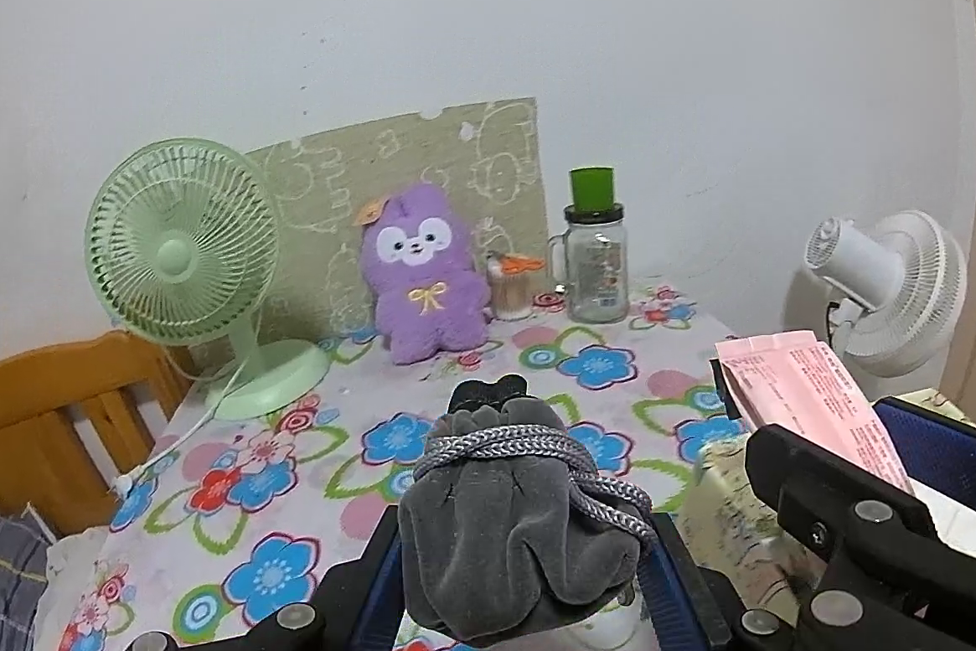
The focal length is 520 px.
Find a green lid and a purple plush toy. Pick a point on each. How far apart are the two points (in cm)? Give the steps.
Green lid: at (594, 183), depth ≈ 56.2 cm
Purple plush toy: at (417, 266), depth ≈ 58.4 cm
Difference in the image plane ≈ 22.6 cm
Depth difference = 58.4 − 56.2 = 2.2 cm
Total distance = √(difference in the image plane² + depth difference²) = √(22.6² + 2.2²) = 22.7 cm
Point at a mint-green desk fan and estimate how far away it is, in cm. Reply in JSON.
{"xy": [180, 232], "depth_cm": 39.0}
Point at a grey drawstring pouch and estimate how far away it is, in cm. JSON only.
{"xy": [501, 558], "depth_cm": 9.8}
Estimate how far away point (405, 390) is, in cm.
55.2
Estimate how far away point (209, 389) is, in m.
0.618
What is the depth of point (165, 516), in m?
0.400
